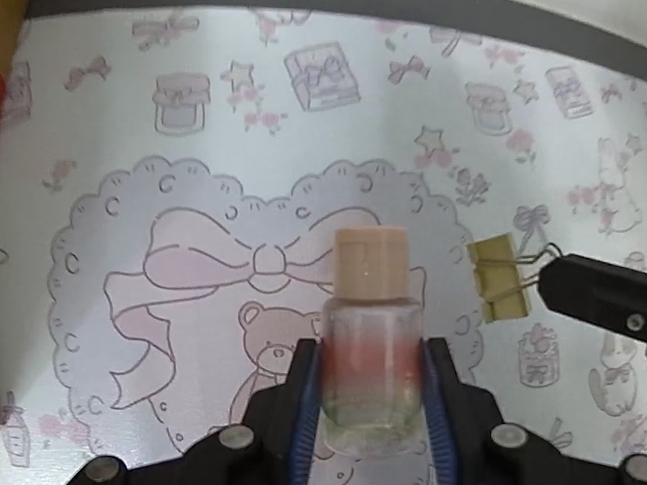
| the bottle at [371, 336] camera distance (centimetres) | 11.7 |
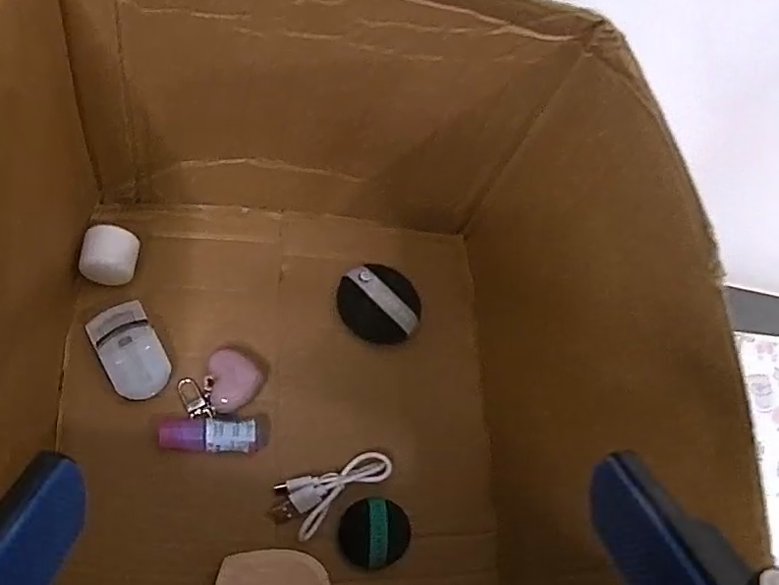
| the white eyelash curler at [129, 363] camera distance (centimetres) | 33.0 |
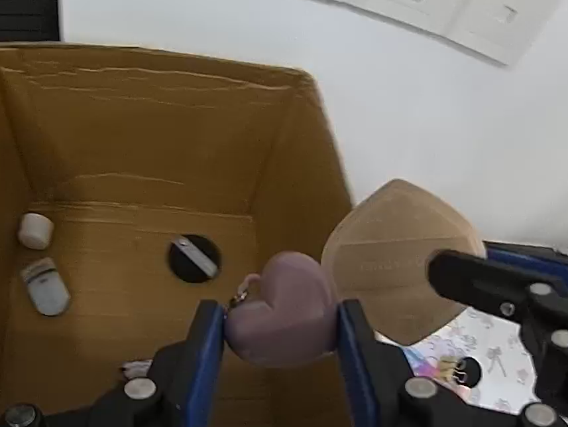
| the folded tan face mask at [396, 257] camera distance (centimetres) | 16.7 |
